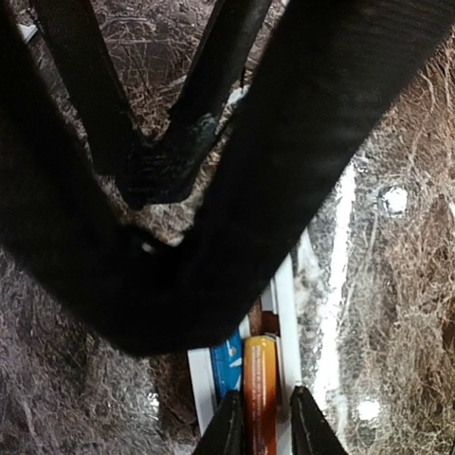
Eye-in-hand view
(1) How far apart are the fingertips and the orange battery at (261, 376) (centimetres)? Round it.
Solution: It measures 1 centimetre.
